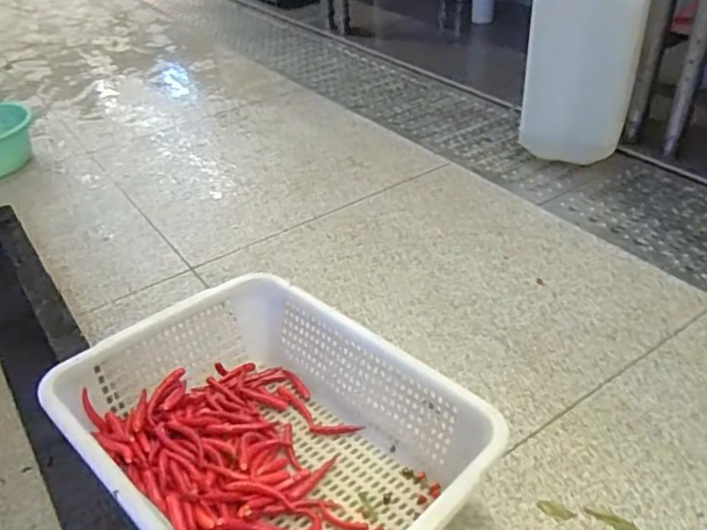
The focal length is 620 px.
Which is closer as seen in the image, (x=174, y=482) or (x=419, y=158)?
(x=174, y=482)

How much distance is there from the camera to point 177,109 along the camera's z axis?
5.254 ft

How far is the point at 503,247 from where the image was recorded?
1032mm

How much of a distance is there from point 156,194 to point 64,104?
65.1cm

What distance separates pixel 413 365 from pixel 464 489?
0.17m

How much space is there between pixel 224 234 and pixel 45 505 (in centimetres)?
52.3

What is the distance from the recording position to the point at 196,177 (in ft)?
4.22

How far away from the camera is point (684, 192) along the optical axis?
3.686 feet

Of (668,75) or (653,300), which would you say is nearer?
(653,300)

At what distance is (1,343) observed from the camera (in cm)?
122.1

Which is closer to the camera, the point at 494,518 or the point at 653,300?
the point at 494,518

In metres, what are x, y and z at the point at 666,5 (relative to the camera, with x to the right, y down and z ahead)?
(0.561, -0.462, 1.123)

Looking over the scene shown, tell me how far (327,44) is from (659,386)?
1462 mm

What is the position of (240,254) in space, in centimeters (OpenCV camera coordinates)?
(-19.3, -1.6, 106.3)

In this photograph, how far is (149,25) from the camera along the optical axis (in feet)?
7.44

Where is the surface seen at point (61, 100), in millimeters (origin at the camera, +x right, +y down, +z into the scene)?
(-789, -442, 1706)

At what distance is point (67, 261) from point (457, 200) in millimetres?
705

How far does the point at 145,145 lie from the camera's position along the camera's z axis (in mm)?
1437

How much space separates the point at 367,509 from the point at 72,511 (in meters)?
0.54

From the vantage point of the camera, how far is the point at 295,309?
801 mm

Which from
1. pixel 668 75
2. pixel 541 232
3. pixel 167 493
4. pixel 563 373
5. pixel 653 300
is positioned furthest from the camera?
pixel 668 75

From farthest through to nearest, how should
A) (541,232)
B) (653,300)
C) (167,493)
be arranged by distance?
(541,232), (653,300), (167,493)

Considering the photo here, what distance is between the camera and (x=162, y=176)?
1.30 metres
